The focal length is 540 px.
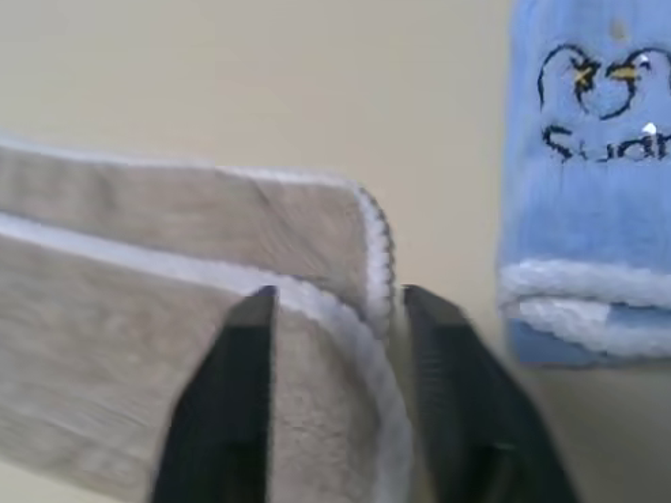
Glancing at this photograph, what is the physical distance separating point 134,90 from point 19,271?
0.11 meters

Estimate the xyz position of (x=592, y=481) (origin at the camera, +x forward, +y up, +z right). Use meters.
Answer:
(0.176, -0.075, 0.083)

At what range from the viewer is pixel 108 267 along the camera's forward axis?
209 millimetres

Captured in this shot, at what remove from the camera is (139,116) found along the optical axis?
10.71 inches

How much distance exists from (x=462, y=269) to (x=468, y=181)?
3.8 cm

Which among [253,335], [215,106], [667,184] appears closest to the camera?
[253,335]

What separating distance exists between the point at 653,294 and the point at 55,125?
0.28 metres

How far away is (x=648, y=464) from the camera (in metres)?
0.18

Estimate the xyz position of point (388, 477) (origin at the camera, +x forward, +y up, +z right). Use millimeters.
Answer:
(164, -70, 16)

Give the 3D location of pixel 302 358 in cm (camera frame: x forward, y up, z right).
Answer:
(17.6, -3.5, -1.1)

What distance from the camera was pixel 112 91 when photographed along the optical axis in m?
0.28

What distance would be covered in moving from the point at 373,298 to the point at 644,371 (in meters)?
0.10

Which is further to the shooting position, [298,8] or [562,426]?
[298,8]

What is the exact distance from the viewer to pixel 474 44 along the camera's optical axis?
24.6 centimetres

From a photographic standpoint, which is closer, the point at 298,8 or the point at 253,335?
the point at 253,335

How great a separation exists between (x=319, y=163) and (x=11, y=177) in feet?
0.52

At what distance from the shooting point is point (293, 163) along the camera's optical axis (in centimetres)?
24.4

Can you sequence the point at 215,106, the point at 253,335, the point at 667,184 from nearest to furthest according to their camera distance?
the point at 253,335 < the point at 667,184 < the point at 215,106

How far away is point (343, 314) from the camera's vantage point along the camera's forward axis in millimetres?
165

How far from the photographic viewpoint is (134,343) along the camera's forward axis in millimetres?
202

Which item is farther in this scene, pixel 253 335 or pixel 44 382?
pixel 44 382

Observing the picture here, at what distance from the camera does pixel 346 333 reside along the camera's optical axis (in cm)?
16.5

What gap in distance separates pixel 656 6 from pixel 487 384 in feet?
0.55
